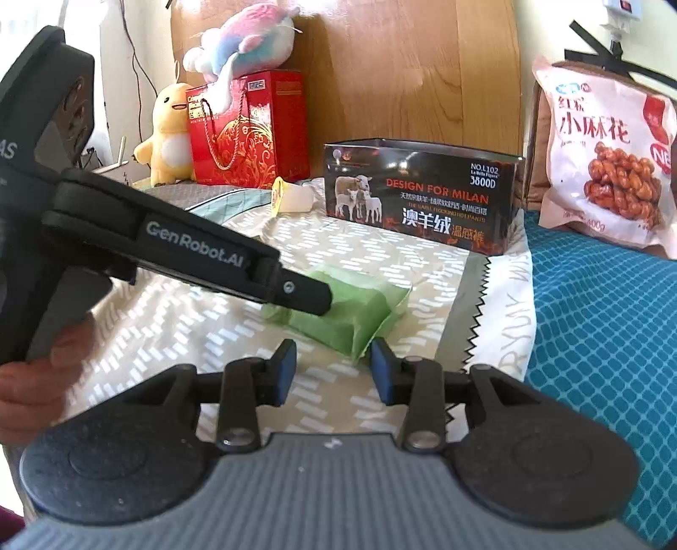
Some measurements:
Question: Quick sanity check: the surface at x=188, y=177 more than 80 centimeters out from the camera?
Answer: No.

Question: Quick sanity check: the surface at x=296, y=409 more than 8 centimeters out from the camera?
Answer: Yes.

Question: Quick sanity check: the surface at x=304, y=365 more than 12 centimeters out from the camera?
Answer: Yes.

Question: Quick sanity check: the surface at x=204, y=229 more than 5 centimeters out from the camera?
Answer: Yes.

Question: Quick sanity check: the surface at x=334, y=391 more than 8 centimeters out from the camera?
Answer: Yes.

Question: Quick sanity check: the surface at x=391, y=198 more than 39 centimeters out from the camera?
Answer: No.

